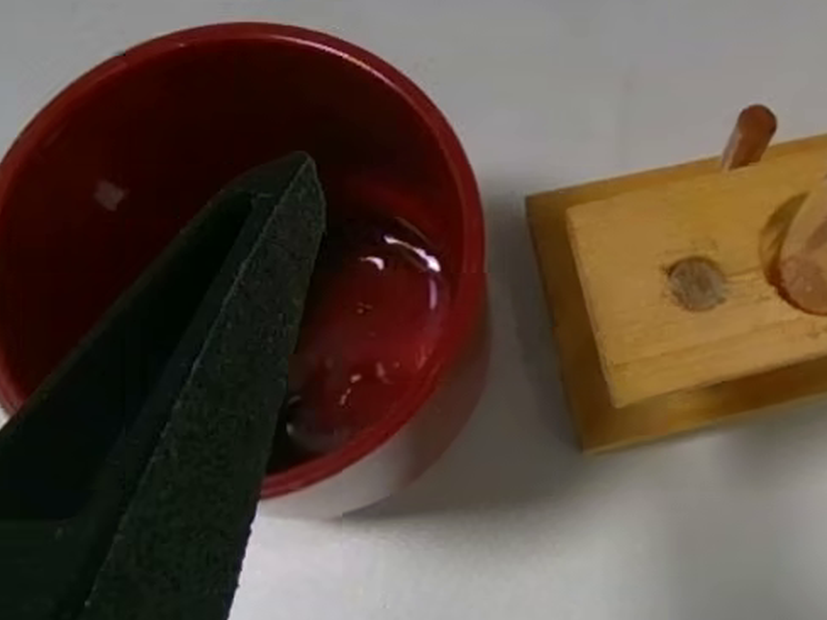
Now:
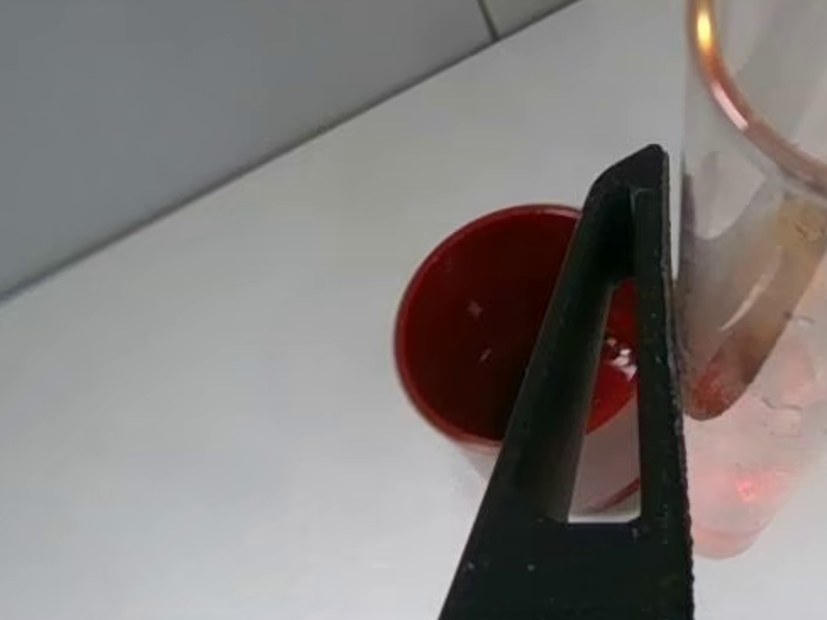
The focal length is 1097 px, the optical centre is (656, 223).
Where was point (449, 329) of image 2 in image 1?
[127, 186]
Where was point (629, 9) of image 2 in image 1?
out of view
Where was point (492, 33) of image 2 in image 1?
out of view
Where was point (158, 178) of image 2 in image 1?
out of view
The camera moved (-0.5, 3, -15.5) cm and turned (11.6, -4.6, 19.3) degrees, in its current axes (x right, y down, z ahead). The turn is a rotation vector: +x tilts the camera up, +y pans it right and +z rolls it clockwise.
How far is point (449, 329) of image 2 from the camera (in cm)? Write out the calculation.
Same point in image 1: (127, 186)
Lens distortion: small
With the camera's turn undone = (127, 186) rotated by (-11.6, 4.6, -19.3) degrees = (271, 566)
Parallax in y = 566 - 329 = 237 px
Pixels from centre = 566 - 223 = 343 px
Depth = (focal length * move down - pixels from centre * move ahead) / parallax = (1097 * 3 - 343 * (-15.5)) / 237 = (3291 - (-5316.5)) / 237 = 8607.5 / 237 = 36.3 cm
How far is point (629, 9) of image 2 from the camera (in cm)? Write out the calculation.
Same point in image 1: out of view, so can't triangulate
Depth by eye: about 50.8 cm
